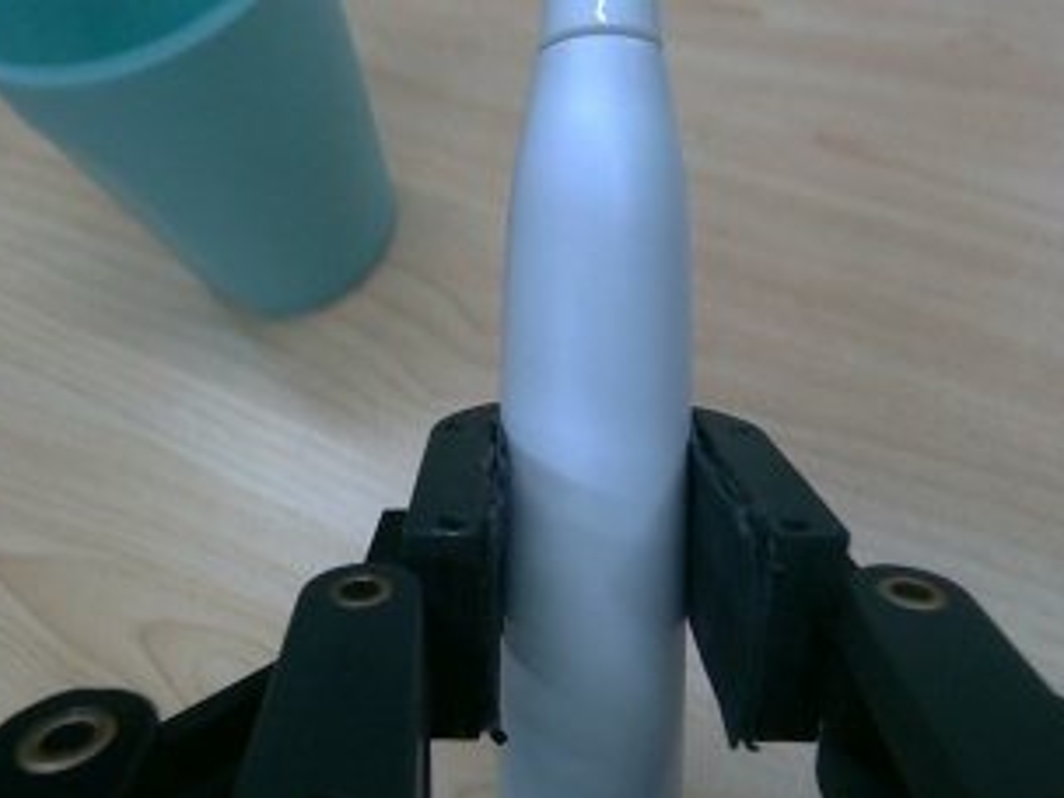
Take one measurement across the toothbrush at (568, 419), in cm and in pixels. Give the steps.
True span: about 2.2 cm
Endpoints: (505, 419), (687, 419)
Apparent span = 687 - 505 = 182 px
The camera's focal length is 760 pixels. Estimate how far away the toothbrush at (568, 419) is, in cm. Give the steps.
Distance from the camera = focal length * true span / apparent span = 760 * 2.2 / 182 = 9.2 cm
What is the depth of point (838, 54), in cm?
26.3
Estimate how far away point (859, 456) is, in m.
0.199
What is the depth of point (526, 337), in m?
0.092
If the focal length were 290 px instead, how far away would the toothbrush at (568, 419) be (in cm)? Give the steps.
Distance from the camera = focal length * true span / apparent span = 290 * 2.2 / 182 = 3.5 cm
